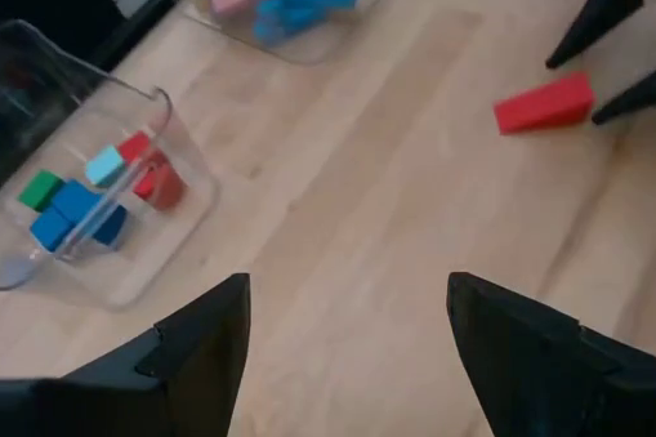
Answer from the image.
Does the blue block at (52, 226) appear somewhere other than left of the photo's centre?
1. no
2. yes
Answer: 1.
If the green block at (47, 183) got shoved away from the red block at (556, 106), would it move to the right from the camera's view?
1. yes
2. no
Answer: 2.
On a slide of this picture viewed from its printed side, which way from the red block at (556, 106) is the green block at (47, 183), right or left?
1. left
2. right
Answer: 1.
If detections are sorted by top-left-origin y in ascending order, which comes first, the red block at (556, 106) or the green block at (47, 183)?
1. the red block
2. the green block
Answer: 1.
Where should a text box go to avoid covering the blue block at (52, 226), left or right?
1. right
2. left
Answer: 1.
